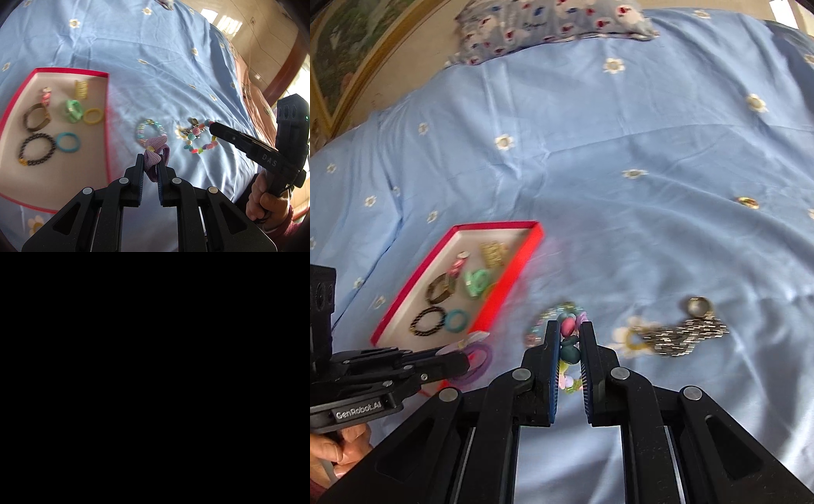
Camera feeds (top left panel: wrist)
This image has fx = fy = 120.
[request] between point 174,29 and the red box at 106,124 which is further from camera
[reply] Point 174,29
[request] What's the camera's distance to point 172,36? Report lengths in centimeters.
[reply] Roughly 45.7 cm
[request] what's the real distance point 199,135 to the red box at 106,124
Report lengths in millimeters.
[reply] Roughly 219 mm
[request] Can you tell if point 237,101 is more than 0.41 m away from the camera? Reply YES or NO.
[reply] YES
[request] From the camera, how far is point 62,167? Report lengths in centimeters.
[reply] Roughly 13.1 cm
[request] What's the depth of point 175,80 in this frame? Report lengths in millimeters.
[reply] Roughly 391 mm
